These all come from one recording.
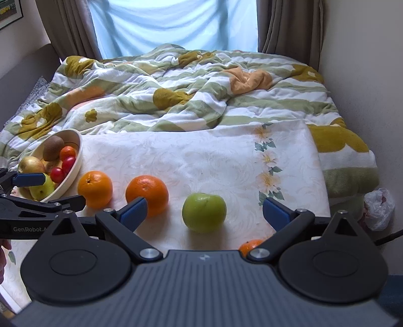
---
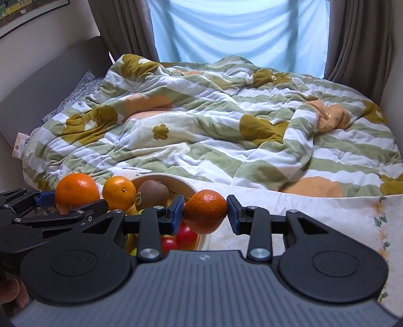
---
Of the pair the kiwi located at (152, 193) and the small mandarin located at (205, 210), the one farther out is the kiwi.
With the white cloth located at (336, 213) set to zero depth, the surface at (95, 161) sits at 17 inches.
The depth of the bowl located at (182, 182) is 12 inches.
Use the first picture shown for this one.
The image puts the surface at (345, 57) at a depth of 26 inches.
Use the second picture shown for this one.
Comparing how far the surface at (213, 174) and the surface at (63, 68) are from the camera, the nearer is the surface at (213, 174).
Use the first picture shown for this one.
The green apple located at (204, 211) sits 8 inches from the camera.
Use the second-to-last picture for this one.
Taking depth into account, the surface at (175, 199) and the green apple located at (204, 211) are 3 inches apart.
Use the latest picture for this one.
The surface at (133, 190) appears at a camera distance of 11 inches.
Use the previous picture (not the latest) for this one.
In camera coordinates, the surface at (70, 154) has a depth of 12 inches.
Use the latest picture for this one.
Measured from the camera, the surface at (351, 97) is 30 inches away.
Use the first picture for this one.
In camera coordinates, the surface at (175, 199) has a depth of 10 inches.
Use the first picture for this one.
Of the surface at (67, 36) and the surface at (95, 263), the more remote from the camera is the surface at (67, 36).
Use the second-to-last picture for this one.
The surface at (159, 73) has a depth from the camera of 36 inches.
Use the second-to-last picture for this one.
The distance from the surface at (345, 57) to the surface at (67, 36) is 75 inches.
